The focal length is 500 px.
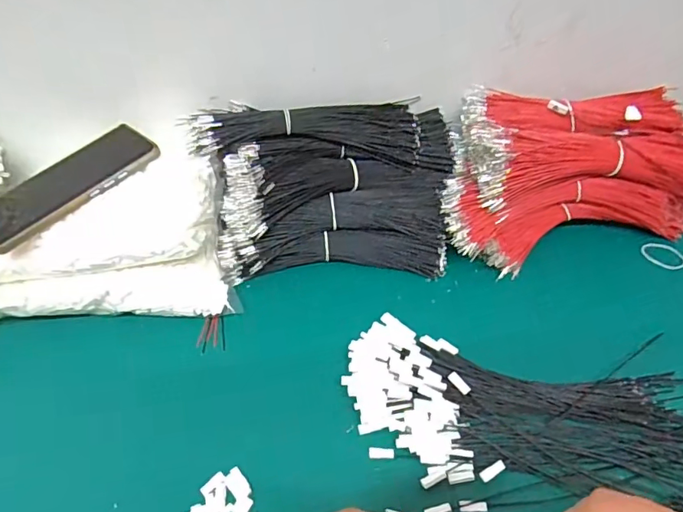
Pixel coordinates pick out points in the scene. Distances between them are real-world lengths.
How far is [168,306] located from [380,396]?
219 mm

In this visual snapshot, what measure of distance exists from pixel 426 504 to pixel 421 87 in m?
0.412

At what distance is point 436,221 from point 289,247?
0.151m

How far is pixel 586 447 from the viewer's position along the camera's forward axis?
390mm

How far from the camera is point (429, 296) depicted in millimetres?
496

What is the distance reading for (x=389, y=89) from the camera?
1.783 feet

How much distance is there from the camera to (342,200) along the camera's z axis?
51.2 cm

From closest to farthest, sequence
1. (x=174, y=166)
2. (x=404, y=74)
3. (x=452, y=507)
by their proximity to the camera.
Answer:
(x=452, y=507) < (x=174, y=166) < (x=404, y=74)

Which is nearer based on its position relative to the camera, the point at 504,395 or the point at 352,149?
the point at 504,395

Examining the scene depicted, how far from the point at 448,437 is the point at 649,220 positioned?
31.6cm

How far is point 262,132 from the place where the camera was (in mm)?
503

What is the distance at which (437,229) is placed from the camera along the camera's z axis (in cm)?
50.0

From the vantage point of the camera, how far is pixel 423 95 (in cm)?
54.8

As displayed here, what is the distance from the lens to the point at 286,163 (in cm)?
50.8

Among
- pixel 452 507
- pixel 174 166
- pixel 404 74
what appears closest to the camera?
pixel 452 507

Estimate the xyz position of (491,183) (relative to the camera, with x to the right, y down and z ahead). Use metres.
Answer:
(0.144, -0.069, 0.480)

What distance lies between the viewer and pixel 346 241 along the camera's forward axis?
51.1cm

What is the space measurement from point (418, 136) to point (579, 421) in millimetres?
307

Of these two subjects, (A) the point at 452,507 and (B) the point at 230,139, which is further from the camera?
(B) the point at 230,139

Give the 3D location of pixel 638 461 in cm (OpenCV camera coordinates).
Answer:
(22.6, 15.6, 38.1)

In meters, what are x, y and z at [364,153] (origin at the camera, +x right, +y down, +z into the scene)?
(0.024, -0.107, 0.525)

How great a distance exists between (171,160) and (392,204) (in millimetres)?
223

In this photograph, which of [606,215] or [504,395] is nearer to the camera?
[504,395]
